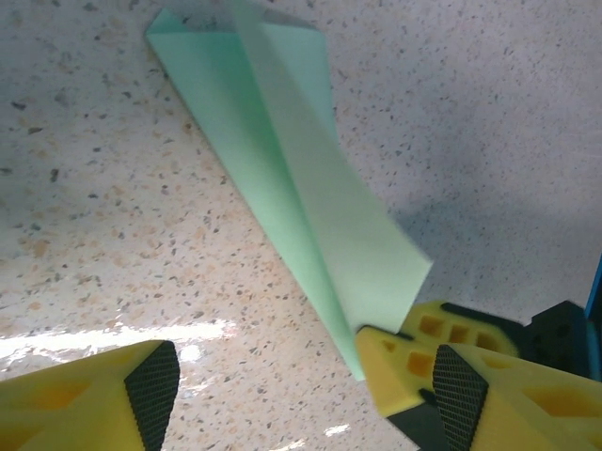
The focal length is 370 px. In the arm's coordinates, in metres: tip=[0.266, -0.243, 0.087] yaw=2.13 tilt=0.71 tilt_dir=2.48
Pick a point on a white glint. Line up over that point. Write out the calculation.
White glint: at (341, 427)
Going straight down, the gripper lands at: (191, 271)
Gap right in the picture ≈ 0.090 m
Gap up in the picture ≈ -0.131 m
Picture right, in the arm's axes = (cos(yaw), sin(yaw)) = (cos(2.13), sin(2.13)) = (-0.531, 0.848)
Picture up, in the arm's axes = (-sin(yaw), cos(yaw)) = (-0.848, -0.531)
Move = gap right × picture right + gap up × picture up = 0.090 × (-0.531, 0.848) + (-0.131) × (-0.848, -0.531) = (0.063, 0.146) m
New position = tip + move = (0.266, -0.243) + (0.063, 0.146) = (0.329, -0.097) m
Distance to move = √(0.063² + 0.146²) = 0.159 m
Lined up before the move (within 0.02 m)? 0.159 ≥ 0.02, so no
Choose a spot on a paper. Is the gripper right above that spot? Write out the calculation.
Paper: at (360, 272)
Going straight down, the gripper lands at: (191, 271)
Gap right in the picture ≈ 0.052 m
Gap up in the picture ≈ 0.002 m
Picture right, in the arm's axes = (cos(yaw), sin(yaw)) = (cos(2.13), sin(2.13)) = (-0.531, 0.848)
Picture up, in the arm's axes = (-sin(yaw), cos(yaw)) = (-0.848, -0.531)
Move = gap right × picture right + gap up × picture up = 0.052 × (-0.531, 0.848) + 0.002 × (-0.848, -0.531) = (-0.029, 0.043) m
New position = tip + move = (0.266, -0.243) + (-0.029, 0.043) = (0.237, -0.200) m
Distance to move = √((-0.029)² + 0.043²) = 0.052 m
Lined up (within 0.02 m)? 0.052 ≥ 0.02, so no
